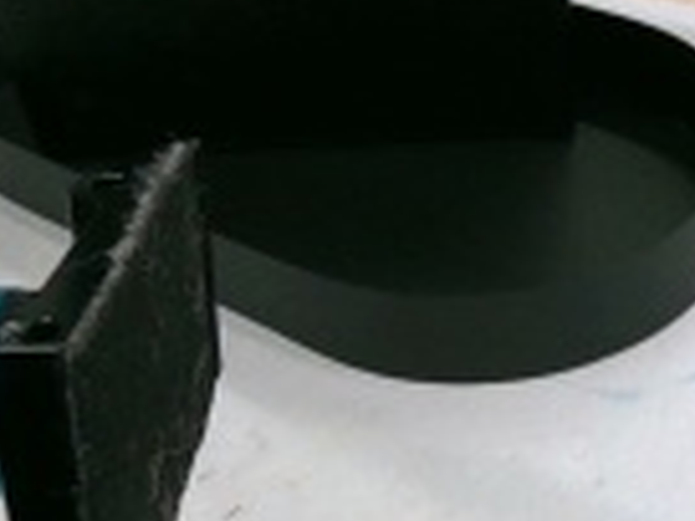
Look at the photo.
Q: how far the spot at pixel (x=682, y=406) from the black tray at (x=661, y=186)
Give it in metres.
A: About 0.093 m.
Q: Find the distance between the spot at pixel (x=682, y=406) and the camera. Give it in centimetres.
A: About 26.6 cm.
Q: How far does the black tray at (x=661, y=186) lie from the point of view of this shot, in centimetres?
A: About 33.6 cm.
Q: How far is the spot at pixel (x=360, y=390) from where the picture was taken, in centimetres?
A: About 28.7 cm.
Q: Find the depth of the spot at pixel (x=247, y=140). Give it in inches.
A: About 15.1 in.
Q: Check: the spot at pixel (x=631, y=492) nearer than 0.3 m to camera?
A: Yes.
